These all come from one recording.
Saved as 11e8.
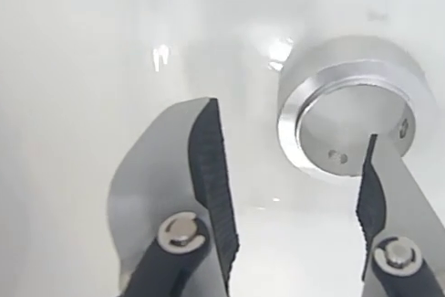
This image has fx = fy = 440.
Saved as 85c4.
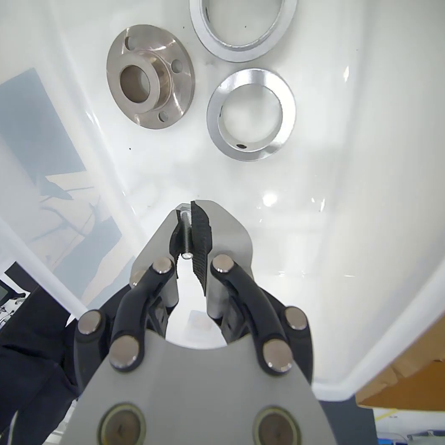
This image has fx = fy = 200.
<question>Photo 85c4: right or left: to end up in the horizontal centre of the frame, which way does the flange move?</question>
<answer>right</answer>
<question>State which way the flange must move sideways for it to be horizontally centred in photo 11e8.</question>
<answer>left</answer>
